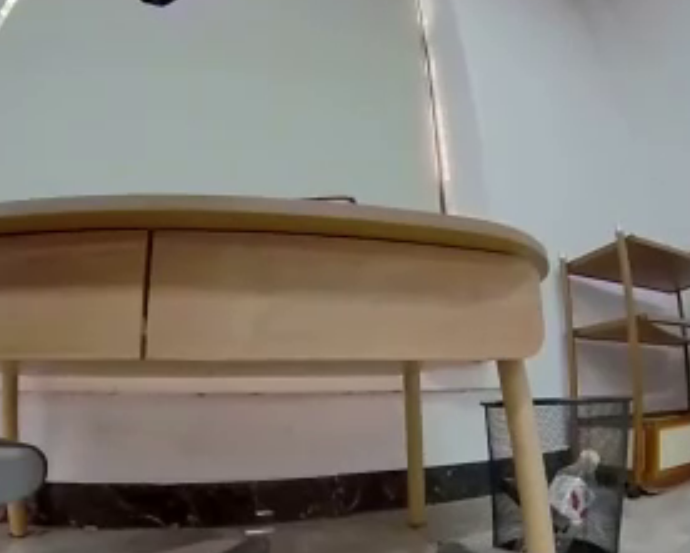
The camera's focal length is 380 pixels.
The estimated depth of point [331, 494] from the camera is 741 mm.
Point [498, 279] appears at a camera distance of 392 mm.
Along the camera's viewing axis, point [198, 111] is 1173 mm out.
